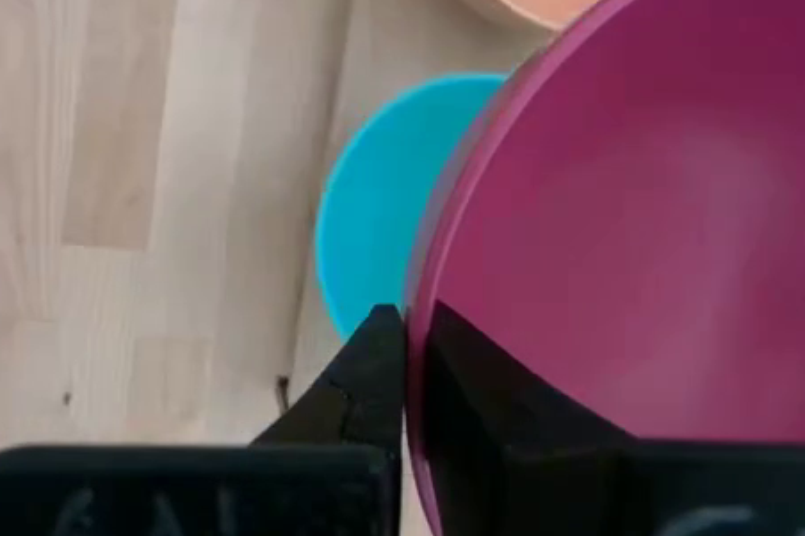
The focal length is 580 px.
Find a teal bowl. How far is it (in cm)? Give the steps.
Position in the image: (398, 152)
Endpoints: (331, 317), (438, 79)
Span in the image = sqrt((438 - 331)**2 + (317 - 79)**2) = 261 px
Physical span ~ 11.2 cm
Depth = focal length * physical span / span in the image = 580 * 11.2 / 261 = 24.9 cm
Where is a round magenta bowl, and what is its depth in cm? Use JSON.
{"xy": [666, 234], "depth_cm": 13.6}
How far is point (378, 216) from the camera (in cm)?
27.0
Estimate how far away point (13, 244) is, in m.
0.330
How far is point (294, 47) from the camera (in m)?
0.354
